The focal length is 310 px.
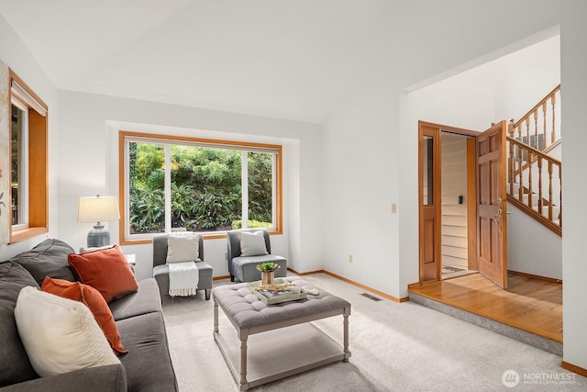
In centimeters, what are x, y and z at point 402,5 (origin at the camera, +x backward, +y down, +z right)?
(-350, -218, 124)

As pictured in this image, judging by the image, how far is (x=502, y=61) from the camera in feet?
15.6

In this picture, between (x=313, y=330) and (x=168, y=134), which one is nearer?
(x=313, y=330)

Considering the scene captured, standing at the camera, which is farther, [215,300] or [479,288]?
[479,288]

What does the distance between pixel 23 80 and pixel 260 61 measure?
2.25 m

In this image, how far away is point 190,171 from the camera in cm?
465

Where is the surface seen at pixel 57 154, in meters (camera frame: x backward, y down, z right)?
(-3.29, -0.44, -2.55)

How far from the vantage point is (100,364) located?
1136mm

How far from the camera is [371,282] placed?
4020 millimetres

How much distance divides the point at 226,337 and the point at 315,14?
3334 millimetres

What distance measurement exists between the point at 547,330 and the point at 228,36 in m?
3.99

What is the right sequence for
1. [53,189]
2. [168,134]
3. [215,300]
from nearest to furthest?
[215,300], [53,189], [168,134]

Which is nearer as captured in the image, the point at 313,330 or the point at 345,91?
the point at 313,330

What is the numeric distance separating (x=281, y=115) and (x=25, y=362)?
4.02 metres

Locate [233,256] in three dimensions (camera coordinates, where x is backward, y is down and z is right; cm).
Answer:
(-438, 87, -86)

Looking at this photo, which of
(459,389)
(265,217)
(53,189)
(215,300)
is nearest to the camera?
(459,389)

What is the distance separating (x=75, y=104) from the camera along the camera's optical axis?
343 cm

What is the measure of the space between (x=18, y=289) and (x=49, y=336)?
584 mm

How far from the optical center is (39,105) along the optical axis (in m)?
2.72

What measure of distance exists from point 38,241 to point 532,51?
7.12m

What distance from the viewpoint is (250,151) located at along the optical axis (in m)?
5.04

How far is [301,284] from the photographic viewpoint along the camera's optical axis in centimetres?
268

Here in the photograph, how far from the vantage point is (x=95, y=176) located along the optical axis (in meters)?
3.55
